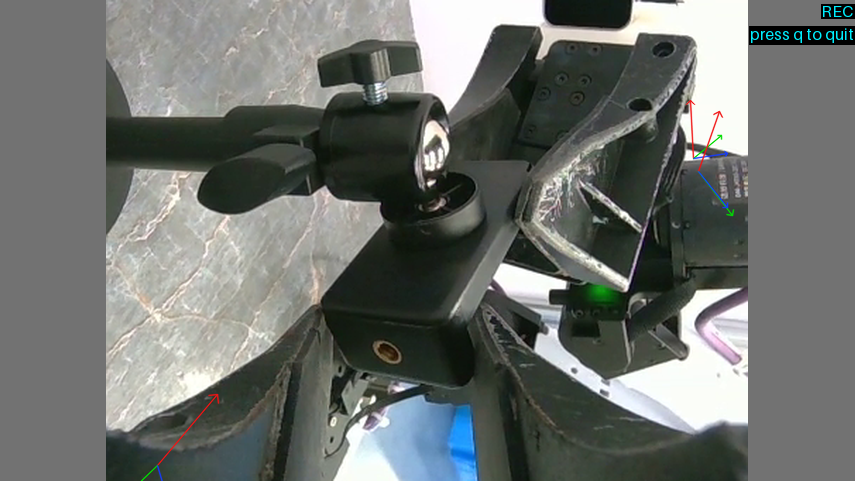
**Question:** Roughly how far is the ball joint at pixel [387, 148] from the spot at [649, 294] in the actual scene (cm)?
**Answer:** 23.2 centimeters

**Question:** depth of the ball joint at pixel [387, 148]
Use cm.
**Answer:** 12.7 centimeters

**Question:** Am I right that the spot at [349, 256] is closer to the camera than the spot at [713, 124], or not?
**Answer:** yes

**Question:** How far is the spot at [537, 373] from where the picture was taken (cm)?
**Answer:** 9.5 centimeters

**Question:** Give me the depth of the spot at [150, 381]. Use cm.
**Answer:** 27.6 centimeters

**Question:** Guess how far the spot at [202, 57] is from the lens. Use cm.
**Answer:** 29.4 centimeters

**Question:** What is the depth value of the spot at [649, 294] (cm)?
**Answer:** 31.0 centimeters

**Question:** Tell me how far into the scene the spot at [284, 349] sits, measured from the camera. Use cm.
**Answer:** 10.7 centimeters

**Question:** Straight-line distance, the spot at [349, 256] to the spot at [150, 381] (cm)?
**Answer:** 21.7 centimeters

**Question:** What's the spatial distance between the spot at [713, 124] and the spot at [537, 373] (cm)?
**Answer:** 58.0 centimeters

